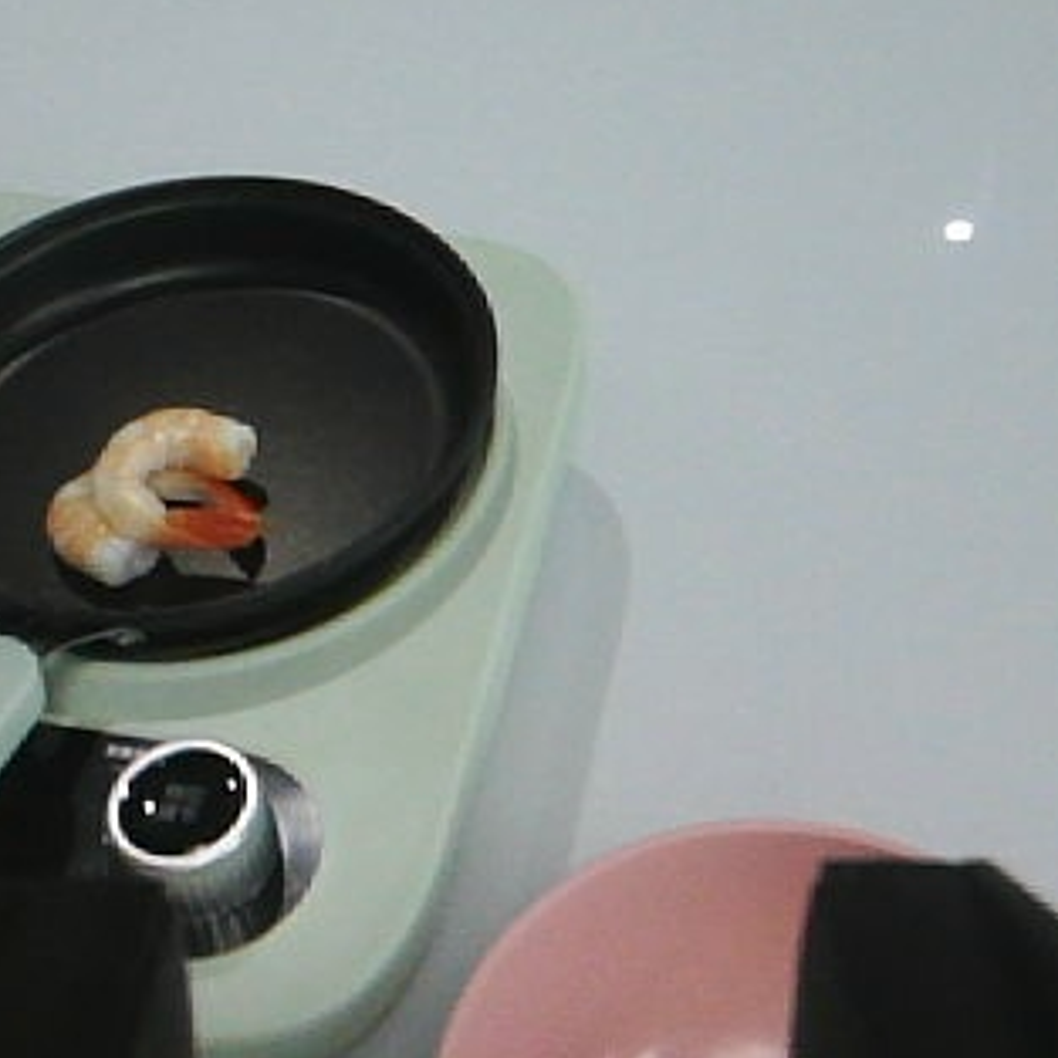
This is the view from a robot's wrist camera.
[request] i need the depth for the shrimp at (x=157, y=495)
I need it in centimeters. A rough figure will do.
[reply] Roughly 42 centimeters.
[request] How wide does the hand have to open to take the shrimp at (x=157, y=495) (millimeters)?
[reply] 52 millimeters or so.
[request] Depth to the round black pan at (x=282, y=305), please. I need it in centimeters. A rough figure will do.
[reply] The round black pan at (x=282, y=305) sits about 48 centimeters away.
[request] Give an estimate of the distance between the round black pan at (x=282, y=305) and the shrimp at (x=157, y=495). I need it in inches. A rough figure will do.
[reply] Just about 3 inches.
